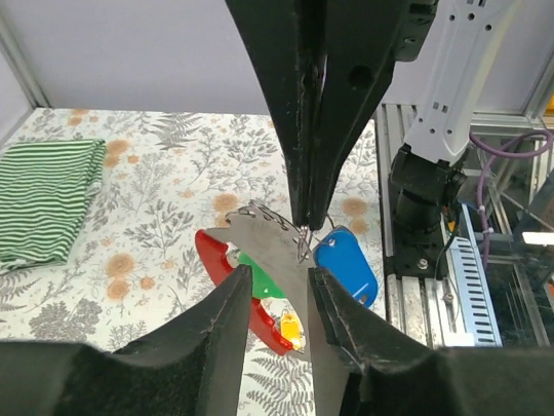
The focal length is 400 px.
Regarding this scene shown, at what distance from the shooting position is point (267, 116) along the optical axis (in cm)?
79.6

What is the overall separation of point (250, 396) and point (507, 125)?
66.9 centimetres

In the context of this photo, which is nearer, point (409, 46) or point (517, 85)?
point (409, 46)

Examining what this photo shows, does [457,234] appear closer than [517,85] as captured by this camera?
Yes

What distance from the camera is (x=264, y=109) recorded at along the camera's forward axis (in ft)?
2.778

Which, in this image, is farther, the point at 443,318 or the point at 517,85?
the point at 517,85

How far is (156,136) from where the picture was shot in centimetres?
76.9

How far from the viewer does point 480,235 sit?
1.875 feet

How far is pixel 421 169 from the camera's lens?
478 millimetres

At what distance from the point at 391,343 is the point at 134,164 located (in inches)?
27.60

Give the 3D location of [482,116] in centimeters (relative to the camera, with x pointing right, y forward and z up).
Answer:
(40.1, 76.9, 17.8)

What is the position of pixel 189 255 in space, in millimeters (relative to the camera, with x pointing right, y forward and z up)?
(-125, 570, -67)

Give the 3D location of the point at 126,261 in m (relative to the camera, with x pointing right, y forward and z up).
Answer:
(-0.213, 0.566, -0.076)

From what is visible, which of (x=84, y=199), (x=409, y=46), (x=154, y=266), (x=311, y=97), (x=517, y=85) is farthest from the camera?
(x=517, y=85)

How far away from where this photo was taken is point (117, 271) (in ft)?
1.822

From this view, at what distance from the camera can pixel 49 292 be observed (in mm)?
537

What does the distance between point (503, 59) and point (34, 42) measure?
0.894 m

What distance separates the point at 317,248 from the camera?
0.185 m

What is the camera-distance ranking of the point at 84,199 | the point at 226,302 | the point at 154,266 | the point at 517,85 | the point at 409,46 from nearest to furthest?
the point at 226,302 < the point at 409,46 < the point at 154,266 < the point at 84,199 < the point at 517,85

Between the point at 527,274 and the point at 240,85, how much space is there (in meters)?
0.608

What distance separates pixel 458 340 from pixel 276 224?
15.05 inches

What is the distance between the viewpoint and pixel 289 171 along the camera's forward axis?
0.156 meters

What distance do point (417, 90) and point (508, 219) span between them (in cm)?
32.4
